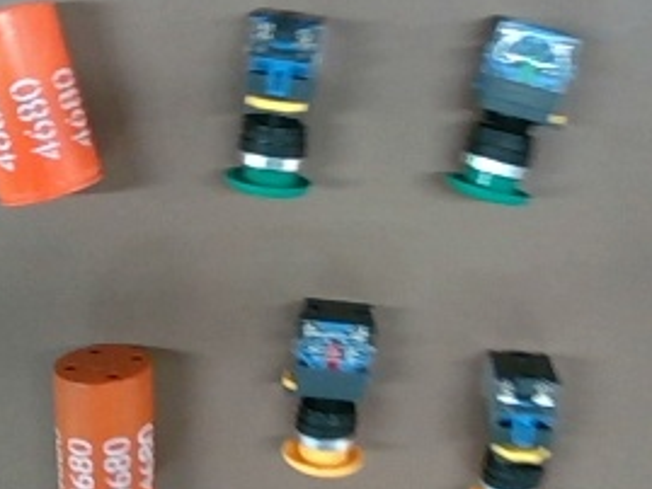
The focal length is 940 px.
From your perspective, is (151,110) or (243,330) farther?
(243,330)

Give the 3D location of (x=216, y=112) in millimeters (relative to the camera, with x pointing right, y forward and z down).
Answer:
(-49, 428, -60)

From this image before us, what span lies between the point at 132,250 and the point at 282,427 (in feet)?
0.38

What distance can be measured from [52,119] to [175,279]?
10.0cm

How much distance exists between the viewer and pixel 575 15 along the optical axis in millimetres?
407

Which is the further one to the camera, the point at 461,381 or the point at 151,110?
the point at 461,381

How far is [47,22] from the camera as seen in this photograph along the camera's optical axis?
0.39 metres

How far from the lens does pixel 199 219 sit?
444 millimetres

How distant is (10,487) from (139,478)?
8.5 centimetres

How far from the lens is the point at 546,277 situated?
1.459ft

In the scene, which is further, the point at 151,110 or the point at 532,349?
the point at 532,349

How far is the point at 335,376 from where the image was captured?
0.43 meters

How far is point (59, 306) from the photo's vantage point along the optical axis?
1.508ft

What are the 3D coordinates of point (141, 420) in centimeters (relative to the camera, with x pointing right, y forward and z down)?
(-8.6, 44.5, 8.2)

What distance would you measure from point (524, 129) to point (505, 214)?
51mm

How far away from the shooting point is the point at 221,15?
0.41m

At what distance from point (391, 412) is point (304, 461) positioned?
0.165 ft

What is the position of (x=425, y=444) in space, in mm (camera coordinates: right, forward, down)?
(50, 474, 100)

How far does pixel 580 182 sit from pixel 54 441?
29.0 centimetres

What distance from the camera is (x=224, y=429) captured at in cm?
47.7

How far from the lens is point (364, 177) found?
0.43 metres
